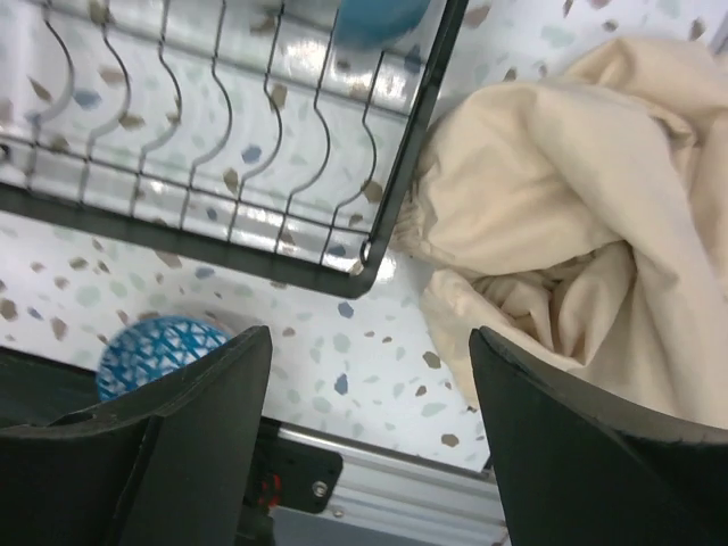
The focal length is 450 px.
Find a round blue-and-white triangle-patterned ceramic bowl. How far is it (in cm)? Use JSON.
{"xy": [157, 346], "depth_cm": 35.0}
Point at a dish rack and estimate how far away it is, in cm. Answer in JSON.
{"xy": [208, 131], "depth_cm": 33.1}
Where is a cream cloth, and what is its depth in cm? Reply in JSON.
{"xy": [567, 205], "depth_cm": 29.1}
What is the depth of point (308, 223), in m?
0.358
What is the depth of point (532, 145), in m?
0.280
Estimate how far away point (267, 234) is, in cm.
35.9
